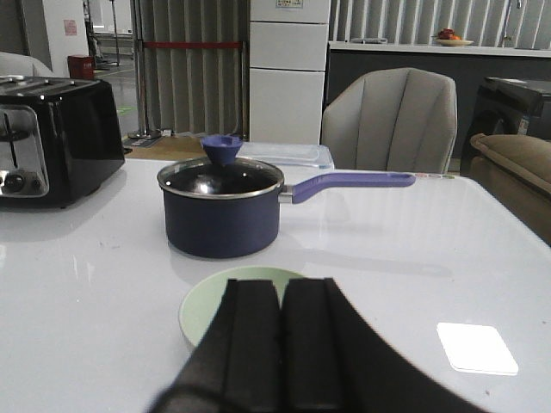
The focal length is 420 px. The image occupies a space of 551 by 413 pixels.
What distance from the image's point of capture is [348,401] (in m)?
0.074

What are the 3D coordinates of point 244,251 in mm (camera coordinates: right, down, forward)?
(-38, 73, 562)

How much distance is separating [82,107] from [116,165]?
6.09 inches

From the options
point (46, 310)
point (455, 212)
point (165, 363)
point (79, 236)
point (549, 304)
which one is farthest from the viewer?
point (455, 212)

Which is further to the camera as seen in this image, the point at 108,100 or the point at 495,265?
the point at 108,100

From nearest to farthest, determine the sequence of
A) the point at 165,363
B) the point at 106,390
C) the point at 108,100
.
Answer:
the point at 106,390 → the point at 165,363 → the point at 108,100

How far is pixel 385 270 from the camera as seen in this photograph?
1.801 ft

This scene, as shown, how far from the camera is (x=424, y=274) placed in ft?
1.783

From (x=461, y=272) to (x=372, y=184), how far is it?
0.523 ft

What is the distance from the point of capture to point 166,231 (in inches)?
23.40

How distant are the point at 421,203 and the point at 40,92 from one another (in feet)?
2.149

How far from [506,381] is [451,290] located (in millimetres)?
142

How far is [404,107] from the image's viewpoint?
1.621 meters

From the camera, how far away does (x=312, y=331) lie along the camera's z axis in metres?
0.093

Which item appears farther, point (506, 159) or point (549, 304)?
point (506, 159)

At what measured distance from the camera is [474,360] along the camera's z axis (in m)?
0.406

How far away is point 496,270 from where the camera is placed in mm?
561

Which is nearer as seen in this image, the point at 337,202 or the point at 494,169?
the point at 337,202

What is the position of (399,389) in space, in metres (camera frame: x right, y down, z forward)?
(0.022, 0.033, 0.073)

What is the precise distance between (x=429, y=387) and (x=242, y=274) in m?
0.362

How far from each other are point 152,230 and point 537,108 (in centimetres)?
171.1

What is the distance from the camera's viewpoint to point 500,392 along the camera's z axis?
36.9 centimetres

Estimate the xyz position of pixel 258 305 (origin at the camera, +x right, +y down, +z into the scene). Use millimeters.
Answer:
(-3, 26, 100)
